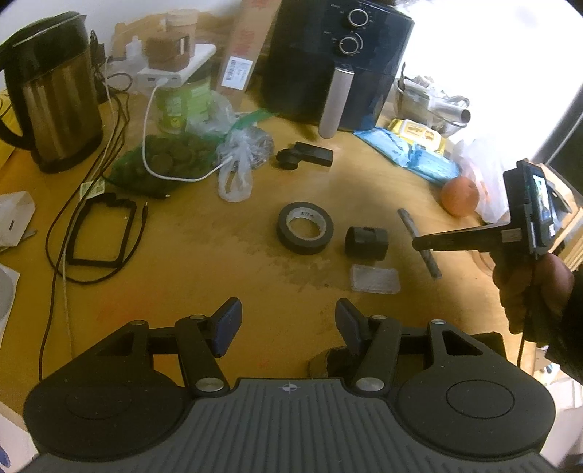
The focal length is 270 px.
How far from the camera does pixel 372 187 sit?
44.4 cm

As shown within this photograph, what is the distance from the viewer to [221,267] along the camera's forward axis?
1.012 feet

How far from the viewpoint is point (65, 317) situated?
0.738 feet

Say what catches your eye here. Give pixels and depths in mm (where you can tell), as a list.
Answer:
- kettle [55,98]
- bar [406,220]: 402 mm

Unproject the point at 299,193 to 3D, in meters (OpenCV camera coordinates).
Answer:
(0.016, -0.073, 0.399)

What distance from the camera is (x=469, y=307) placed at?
1.134ft

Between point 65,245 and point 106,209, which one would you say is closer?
point 65,245

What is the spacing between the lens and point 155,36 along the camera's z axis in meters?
0.25

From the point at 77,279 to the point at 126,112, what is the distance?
1.236ft

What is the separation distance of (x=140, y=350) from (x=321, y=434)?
6.0cm

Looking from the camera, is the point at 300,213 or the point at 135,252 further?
the point at 300,213

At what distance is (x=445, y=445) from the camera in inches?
1.39

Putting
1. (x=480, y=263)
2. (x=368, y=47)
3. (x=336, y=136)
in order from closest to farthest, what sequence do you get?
1. (x=368, y=47)
2. (x=480, y=263)
3. (x=336, y=136)

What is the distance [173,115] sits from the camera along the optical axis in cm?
39.1

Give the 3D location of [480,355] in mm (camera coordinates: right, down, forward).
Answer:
(61, 36, 65)

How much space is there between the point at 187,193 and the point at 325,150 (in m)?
0.24

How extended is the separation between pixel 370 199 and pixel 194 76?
0.35 metres

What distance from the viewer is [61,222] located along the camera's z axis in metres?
0.28
